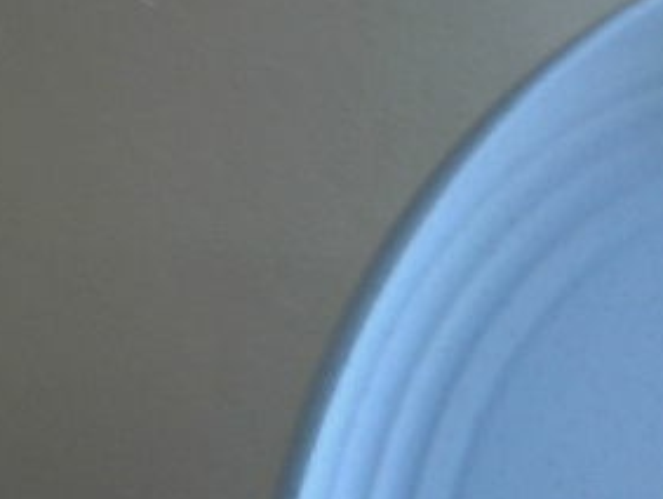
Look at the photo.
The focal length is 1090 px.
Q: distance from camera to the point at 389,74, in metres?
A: 0.285 m
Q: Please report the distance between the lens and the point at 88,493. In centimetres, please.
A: 25.7 cm
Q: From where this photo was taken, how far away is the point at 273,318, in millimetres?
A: 274 mm
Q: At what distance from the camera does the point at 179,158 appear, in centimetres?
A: 25.9 cm
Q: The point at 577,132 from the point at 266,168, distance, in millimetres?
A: 112 mm
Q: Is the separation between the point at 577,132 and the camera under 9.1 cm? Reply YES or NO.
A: NO
